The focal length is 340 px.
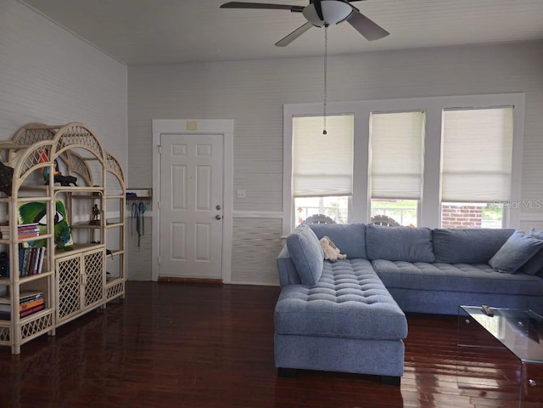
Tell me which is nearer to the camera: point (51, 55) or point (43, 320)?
point (43, 320)

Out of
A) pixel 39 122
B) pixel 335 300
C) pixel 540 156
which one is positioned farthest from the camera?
pixel 540 156

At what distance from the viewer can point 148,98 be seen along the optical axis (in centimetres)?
484

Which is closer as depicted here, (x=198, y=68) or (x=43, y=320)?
(x=43, y=320)

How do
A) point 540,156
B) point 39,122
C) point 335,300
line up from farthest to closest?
point 540,156 > point 39,122 > point 335,300

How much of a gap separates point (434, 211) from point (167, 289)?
3594 mm

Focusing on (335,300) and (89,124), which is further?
(89,124)

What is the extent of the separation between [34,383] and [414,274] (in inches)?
130

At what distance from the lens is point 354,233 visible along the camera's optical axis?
411cm

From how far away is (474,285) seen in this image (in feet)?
10.9

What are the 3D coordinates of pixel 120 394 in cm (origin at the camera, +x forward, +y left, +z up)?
(220, 98, -123)

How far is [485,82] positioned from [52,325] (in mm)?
5357

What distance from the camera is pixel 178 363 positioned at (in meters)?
2.59

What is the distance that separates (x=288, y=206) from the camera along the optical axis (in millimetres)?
4621

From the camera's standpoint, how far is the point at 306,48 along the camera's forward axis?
4.23 meters

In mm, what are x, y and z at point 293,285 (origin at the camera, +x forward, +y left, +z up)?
(2920, -186, -696)

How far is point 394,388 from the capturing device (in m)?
2.28

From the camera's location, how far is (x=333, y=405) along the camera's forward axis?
6.86 ft

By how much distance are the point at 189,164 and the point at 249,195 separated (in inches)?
37.8

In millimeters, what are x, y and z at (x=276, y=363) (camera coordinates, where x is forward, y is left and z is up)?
(2400, -33, -1124)

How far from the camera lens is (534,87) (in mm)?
4074

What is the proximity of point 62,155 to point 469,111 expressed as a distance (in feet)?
15.8

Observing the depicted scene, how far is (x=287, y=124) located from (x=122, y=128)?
2.33 m
